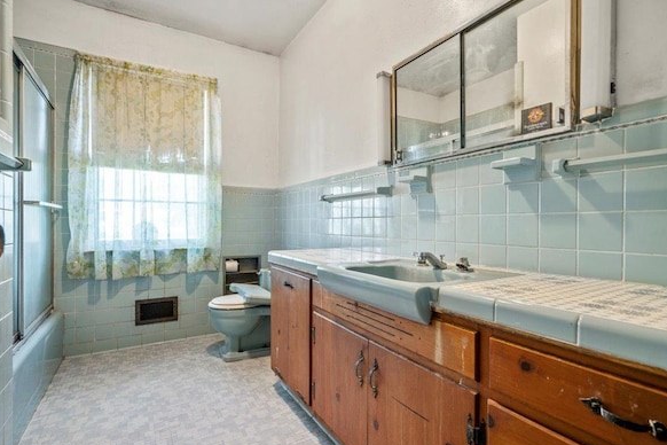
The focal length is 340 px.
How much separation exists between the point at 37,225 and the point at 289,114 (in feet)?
6.94

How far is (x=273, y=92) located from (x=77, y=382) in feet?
9.56

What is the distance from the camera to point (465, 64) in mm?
1485

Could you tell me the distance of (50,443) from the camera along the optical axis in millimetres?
1623

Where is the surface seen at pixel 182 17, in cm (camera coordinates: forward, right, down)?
(289, -126, -172)

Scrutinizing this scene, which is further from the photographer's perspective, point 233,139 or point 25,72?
point 233,139

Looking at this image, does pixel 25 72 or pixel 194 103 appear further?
pixel 194 103

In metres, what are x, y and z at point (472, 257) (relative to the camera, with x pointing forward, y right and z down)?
(1.43, 0.60, 0.15)

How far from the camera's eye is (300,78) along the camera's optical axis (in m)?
3.08

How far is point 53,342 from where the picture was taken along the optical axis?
7.71ft

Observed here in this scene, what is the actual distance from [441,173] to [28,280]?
2.48m

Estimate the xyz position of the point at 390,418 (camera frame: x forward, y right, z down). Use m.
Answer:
(1.10, 0.19, 0.65)

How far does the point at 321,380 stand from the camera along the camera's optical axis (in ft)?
5.13

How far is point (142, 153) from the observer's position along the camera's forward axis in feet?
9.46

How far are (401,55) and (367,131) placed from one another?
476 mm

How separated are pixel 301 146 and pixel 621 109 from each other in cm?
238

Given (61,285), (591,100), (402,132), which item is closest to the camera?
(591,100)

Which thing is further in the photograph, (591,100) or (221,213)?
(221,213)

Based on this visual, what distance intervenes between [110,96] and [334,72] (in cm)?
182

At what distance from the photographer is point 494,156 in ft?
4.46

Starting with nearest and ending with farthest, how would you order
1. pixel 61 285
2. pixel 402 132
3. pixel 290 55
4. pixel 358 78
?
1. pixel 402 132
2. pixel 358 78
3. pixel 61 285
4. pixel 290 55

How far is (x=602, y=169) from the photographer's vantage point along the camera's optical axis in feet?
3.34

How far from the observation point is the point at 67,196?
2688mm
